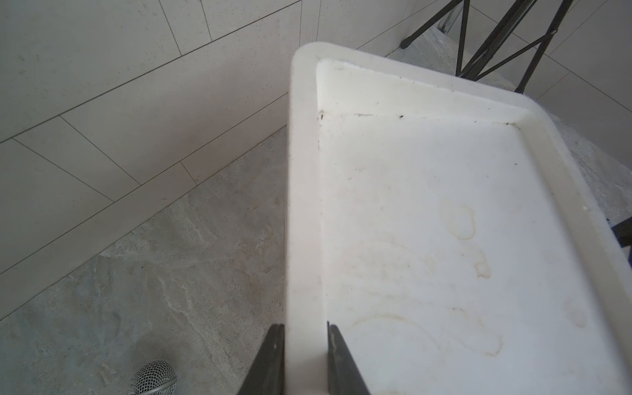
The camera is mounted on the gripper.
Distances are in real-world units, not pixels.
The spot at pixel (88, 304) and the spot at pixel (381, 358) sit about 399 mm from each other.
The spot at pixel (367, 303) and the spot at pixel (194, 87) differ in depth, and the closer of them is the spot at pixel (367, 303).
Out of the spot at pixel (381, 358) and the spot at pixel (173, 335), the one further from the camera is the spot at pixel (173, 335).
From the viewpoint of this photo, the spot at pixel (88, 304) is 304 mm away.
